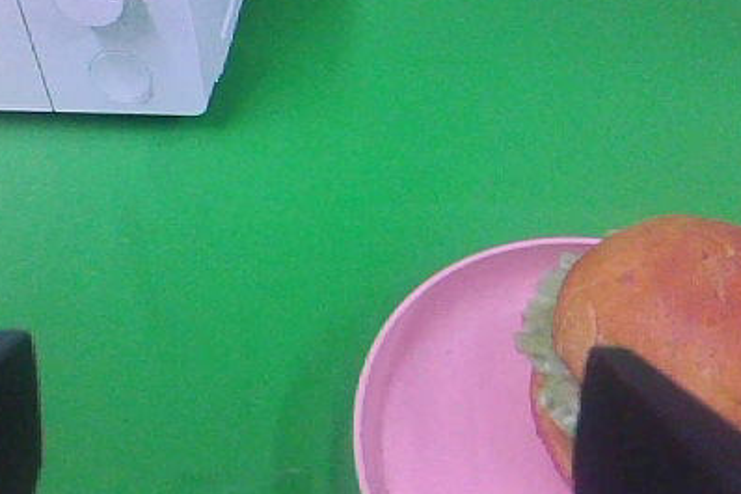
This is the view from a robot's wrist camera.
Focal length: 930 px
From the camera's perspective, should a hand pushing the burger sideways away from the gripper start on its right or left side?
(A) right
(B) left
B
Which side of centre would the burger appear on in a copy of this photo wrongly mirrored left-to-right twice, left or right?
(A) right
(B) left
A
